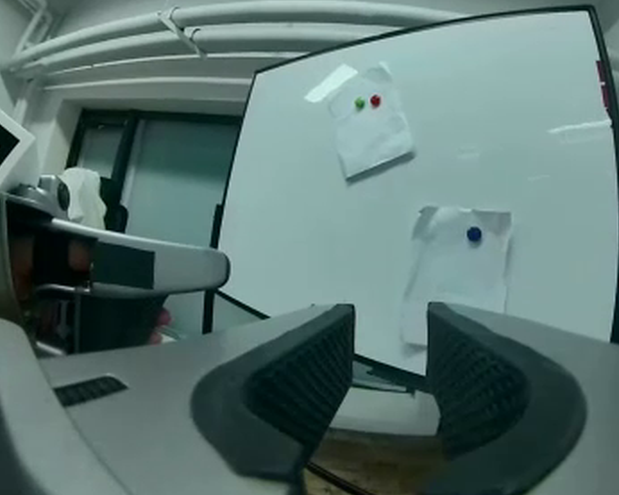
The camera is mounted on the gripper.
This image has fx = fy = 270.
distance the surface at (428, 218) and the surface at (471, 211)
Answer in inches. 3.7 inches.
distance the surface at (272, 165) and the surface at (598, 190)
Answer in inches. 35.1 inches.
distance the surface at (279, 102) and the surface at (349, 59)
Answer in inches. 12.1 inches.
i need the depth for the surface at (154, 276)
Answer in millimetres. 152 millimetres.
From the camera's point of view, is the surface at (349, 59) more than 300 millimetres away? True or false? True.
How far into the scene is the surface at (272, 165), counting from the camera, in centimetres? 88.9 centimetres.
